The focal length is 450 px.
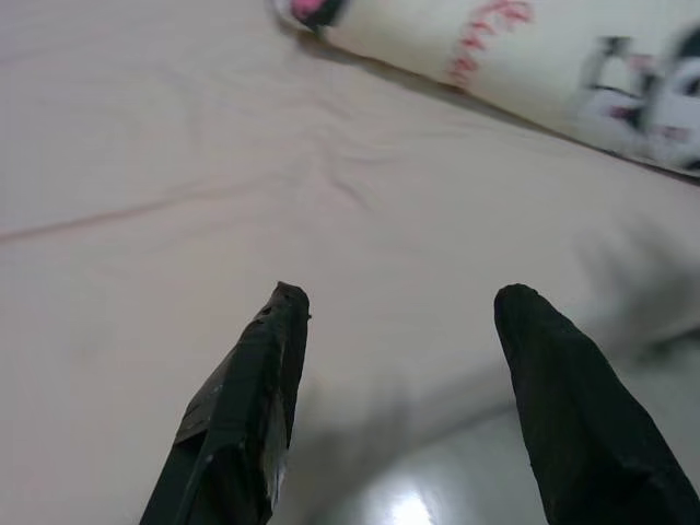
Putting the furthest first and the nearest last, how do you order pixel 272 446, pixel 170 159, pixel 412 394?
pixel 170 159 > pixel 412 394 > pixel 272 446

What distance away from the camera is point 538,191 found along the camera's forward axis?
39.8 cm

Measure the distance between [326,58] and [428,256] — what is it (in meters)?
0.265

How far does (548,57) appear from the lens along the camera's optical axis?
383mm

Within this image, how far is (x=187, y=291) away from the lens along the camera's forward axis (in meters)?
0.361

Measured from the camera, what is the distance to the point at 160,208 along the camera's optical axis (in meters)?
0.401

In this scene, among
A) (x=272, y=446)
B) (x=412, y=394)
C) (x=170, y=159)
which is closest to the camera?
(x=272, y=446)

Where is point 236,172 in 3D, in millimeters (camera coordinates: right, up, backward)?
(-109, 84, -419)

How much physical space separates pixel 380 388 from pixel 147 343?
0.181 metres

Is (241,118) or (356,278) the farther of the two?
(241,118)

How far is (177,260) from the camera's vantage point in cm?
37.5

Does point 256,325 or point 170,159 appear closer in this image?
point 256,325

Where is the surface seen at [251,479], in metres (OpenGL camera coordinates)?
(-0.015, -0.032, -0.065)

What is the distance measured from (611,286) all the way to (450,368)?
6.07 inches

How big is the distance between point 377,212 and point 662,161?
259mm

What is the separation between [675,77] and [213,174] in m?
0.408

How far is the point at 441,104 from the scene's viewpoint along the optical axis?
17.72 inches

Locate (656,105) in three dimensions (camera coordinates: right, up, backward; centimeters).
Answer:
(25.7, 13.2, -37.1)

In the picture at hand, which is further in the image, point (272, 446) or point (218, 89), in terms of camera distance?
point (218, 89)

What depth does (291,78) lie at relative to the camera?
476 mm

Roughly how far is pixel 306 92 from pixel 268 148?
3.26 inches

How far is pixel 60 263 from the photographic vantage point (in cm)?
37.5

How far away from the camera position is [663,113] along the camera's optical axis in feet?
1.216
